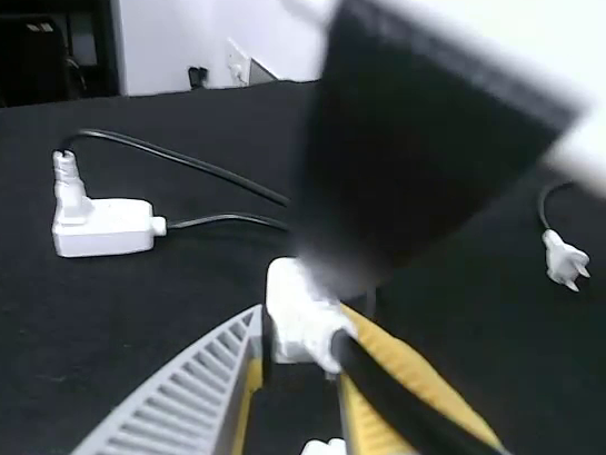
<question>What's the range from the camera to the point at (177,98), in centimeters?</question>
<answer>46</answer>
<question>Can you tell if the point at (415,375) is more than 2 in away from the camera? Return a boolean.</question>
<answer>true</answer>
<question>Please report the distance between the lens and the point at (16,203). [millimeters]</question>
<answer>318</answer>
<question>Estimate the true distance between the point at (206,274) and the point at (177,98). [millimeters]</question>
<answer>224</answer>
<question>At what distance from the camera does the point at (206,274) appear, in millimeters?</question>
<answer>292</answer>
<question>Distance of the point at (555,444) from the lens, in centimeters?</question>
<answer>24</answer>
